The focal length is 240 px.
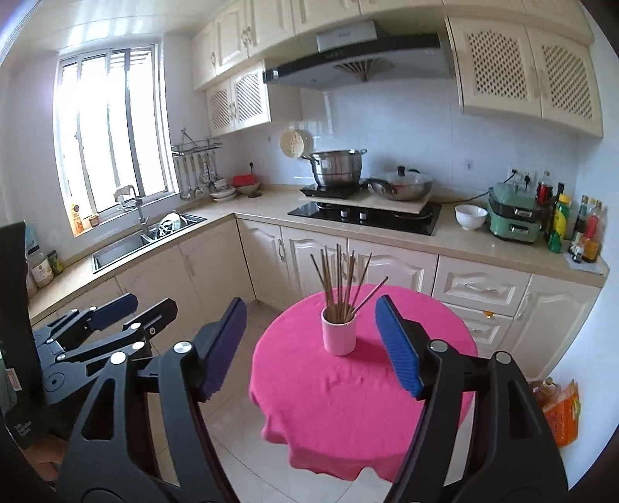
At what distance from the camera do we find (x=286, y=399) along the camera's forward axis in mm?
416

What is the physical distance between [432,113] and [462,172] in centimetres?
36.3

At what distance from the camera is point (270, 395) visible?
16.79 inches

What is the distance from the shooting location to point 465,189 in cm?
109.5

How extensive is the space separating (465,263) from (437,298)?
20.3 cm

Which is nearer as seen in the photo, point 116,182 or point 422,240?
point 422,240

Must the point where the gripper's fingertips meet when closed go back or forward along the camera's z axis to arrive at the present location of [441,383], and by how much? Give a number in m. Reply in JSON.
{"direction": "back", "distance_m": 0.071}

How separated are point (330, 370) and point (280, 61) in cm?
164.1

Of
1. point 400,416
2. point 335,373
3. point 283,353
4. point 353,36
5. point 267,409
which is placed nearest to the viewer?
point 400,416

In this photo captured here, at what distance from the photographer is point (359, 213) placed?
1064 millimetres

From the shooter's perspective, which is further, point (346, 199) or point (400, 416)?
point (346, 199)

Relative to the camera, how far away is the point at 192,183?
1.720m

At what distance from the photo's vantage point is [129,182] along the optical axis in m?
1.381

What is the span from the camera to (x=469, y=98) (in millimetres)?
680

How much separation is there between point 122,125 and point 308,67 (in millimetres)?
1447

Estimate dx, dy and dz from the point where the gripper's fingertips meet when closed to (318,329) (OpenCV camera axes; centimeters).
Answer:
(1.8, 20.9, 48.1)

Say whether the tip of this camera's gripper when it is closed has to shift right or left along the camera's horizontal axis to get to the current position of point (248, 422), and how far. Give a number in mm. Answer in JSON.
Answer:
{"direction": "left", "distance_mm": 311}

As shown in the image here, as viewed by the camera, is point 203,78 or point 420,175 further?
point 203,78

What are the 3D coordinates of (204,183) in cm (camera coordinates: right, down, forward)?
(-88.4, -45.6, 180.7)

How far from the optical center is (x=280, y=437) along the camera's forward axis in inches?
13.92

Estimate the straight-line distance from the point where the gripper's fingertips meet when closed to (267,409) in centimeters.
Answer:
42.6

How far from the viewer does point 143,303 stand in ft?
3.341

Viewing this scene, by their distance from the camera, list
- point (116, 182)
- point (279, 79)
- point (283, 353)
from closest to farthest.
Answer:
point (283, 353), point (279, 79), point (116, 182)

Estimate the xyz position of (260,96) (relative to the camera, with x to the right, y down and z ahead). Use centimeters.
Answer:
(-32.4, -90.2, 130.2)

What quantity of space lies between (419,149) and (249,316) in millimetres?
1582

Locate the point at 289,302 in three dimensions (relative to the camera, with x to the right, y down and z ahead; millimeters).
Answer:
(-142, 412, 1506)

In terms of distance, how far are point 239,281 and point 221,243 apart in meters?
0.321
